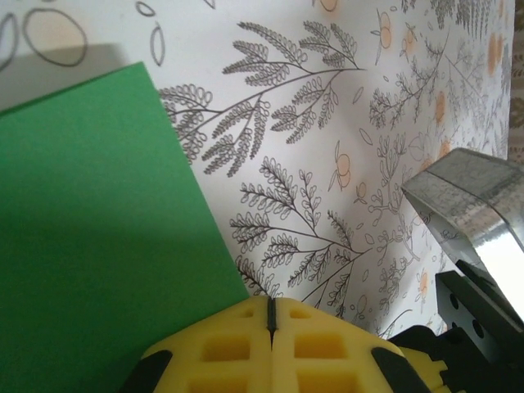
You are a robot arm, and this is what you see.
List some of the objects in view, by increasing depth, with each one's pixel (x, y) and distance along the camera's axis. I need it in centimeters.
- green box: [111, 246], 6.0 cm
- silver metal container: [472, 202], 7.7 cm

